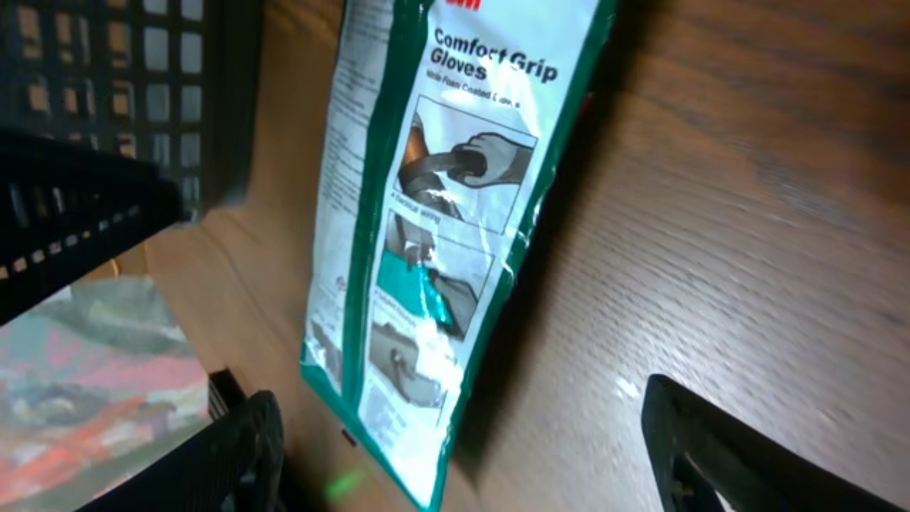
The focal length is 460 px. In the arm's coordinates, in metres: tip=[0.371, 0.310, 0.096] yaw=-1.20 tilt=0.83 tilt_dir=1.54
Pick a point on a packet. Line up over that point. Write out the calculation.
Packet: at (462, 71)
Spot straight below the gripper: (658, 321)
Offset right in the image ≈ -0.055 m
Offset up in the image ≈ 0.090 m
Image right, in the arm's axes = (cos(yaw), sin(yaw)) = (cos(-1.20), sin(-1.20)) = (0.362, -0.932)
Image up, in the arm's axes = (-sin(yaw), cos(yaw)) = (0.932, 0.362)
Move = offset right · image right + offset up · image up = -0.055 · (0.362, -0.932) + 0.090 · (0.932, 0.362) = (0.064, 0.084) m
Goal = tip + move = (0.371, 0.310) + (0.064, 0.084) = (0.435, 0.394) m
Length of the move = √(0.064² + 0.084²) = 0.106 m
Lined up already (within 0.02 m)? 0.106 ≥ 0.02, so no
